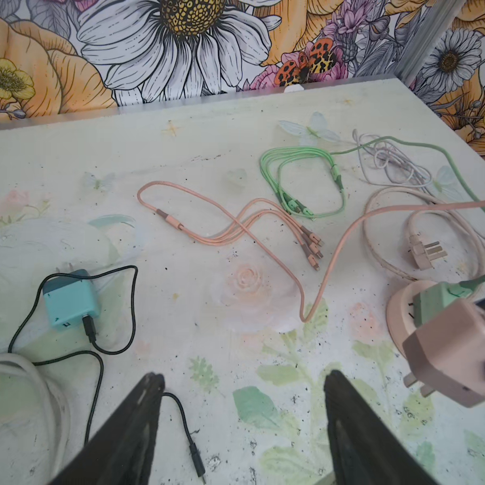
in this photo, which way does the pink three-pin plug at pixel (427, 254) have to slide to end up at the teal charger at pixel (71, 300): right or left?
Left.
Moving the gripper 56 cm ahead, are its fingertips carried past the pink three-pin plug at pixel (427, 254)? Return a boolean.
True
